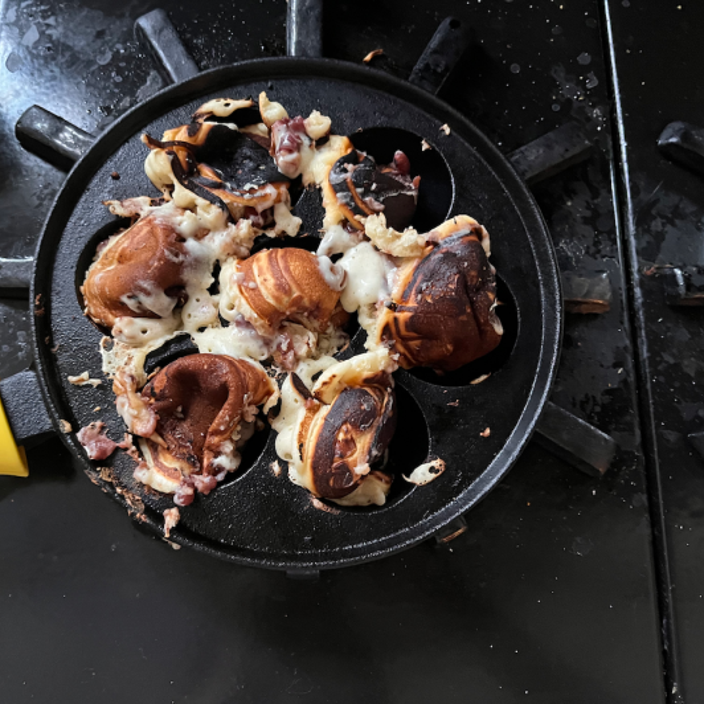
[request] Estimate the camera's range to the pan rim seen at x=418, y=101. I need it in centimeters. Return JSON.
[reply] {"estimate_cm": 39.0}
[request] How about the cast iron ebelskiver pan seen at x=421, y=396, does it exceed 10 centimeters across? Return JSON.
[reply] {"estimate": true}
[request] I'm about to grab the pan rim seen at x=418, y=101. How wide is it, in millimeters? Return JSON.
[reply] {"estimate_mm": 222}
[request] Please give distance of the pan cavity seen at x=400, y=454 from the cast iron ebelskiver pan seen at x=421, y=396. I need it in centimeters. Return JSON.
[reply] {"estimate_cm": 3.6}
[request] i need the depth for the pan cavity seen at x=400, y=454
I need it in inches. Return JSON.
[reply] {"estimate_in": 15.7}
